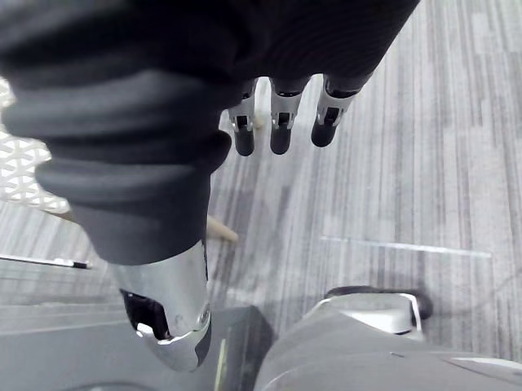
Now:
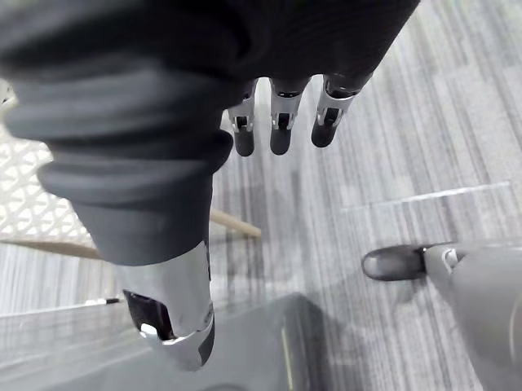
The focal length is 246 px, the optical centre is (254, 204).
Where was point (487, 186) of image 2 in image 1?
[467, 252]
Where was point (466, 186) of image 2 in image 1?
[447, 247]
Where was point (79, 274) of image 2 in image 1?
[58, 231]
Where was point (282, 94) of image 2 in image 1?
on the gripper
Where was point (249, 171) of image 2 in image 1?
[243, 175]
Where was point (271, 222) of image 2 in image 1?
[249, 231]
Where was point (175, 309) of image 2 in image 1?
on the gripper
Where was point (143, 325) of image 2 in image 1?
on the gripper
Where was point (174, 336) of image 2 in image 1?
on the gripper
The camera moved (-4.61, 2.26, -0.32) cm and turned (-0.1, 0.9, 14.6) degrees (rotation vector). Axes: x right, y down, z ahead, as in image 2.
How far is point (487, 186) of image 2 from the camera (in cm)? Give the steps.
Match in image 1: (467, 252)
Lens distortion: small
Without the rotation = (467, 252) rotated by (0.1, -0.9, -14.6) degrees = (465, 197)
Shift in x = 465 - 487 = -22 px
Pixels from centre = 465 - 254 = 211 px
Depth = (focal length * move right - pixels from centre * move ahead) / shift = (246 * (-4.61) - 211 * (-0.32)) / (-22) = (-1134.06 - (-67.52)) / (-22) = -1066.54 / (-22) = 48.5 cm
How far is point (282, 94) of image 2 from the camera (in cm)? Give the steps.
Match in image 1: it moves with the camera, so can't triangulate
Depth: about 12.7 cm
